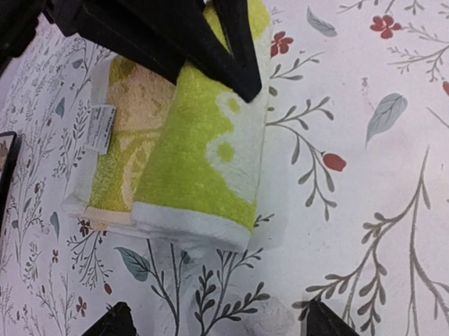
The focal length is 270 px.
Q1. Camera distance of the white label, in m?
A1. 0.16

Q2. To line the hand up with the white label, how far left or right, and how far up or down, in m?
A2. left by 0.08; up by 0.06

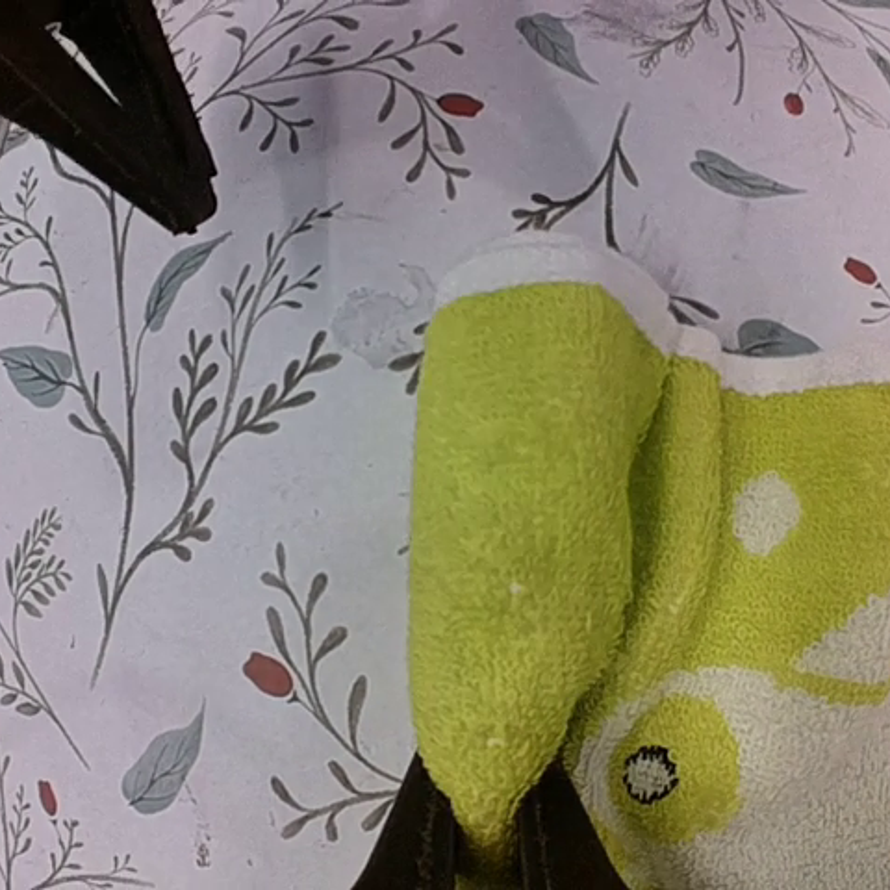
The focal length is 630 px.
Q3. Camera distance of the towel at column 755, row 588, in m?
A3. 0.09

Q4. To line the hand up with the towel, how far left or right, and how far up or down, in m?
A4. right by 0.04; up by 0.03

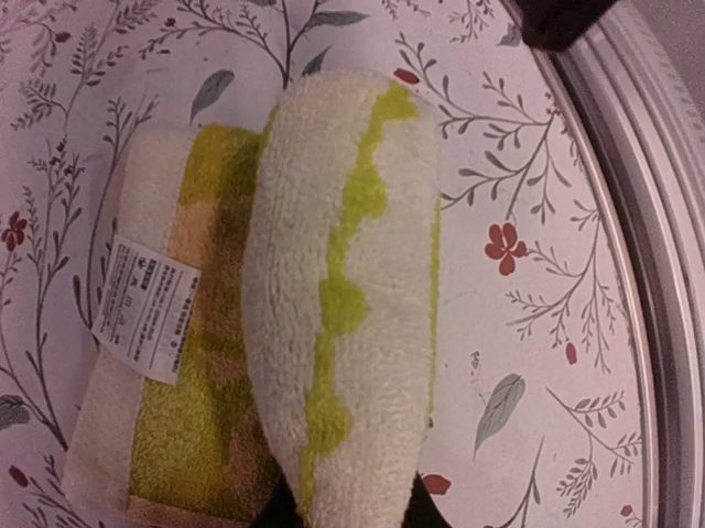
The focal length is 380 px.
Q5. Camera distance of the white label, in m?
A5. 0.09

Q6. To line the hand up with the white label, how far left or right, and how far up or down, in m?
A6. left by 0.05; up by 0.03

